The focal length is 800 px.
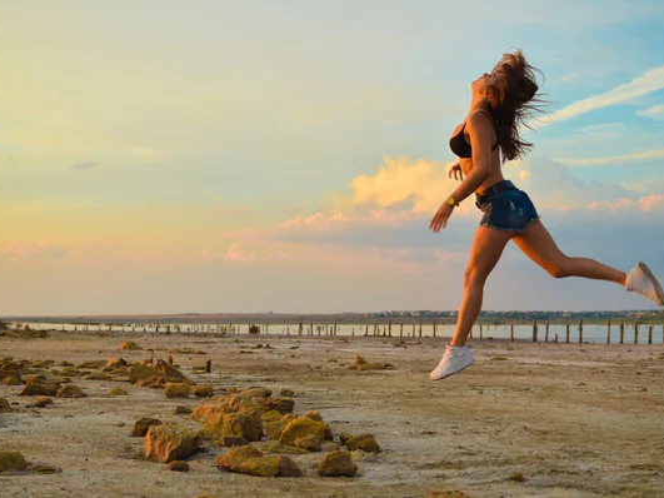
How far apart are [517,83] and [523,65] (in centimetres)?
17

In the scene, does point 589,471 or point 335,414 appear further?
point 335,414

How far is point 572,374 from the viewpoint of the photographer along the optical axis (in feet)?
64.9

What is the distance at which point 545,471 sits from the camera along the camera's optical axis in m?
6.31

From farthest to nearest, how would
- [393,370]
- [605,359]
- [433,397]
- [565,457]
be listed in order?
[605,359]
[393,370]
[433,397]
[565,457]

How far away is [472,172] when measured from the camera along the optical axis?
563 cm

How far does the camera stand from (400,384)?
15.1 metres

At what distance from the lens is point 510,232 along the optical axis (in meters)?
5.70

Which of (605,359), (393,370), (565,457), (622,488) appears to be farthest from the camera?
(605,359)

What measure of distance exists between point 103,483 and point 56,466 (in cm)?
86

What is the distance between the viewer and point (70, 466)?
21.2 feet

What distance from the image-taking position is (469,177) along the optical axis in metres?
5.61

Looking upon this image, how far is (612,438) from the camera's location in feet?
26.7

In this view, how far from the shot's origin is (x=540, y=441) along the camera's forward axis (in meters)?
7.93

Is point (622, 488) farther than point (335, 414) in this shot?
No

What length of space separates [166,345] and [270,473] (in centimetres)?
4145

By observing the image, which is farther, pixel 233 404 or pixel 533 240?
pixel 233 404

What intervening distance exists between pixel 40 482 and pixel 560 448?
4566 mm

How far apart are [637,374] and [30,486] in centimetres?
1753

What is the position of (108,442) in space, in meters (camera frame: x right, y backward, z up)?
(-2.16, -7.75, -1.87)

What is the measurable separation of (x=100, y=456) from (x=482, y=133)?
168 inches

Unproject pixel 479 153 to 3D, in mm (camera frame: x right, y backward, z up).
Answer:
(1052, -5696, 682)

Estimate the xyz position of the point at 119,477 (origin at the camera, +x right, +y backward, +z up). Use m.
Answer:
(-1.59, -6.00, -1.71)
